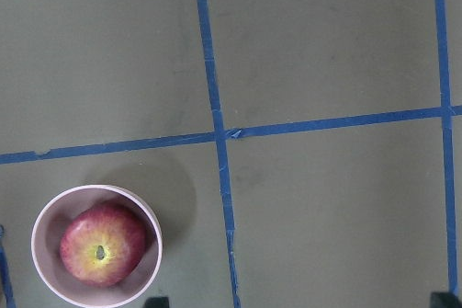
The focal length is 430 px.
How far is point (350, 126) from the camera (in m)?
0.440
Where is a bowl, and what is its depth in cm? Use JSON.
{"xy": [74, 200], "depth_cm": 41.3}
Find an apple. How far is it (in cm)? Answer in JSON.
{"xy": [103, 241], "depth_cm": 38.0}
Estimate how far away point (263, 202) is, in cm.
44.8
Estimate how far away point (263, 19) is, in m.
0.424
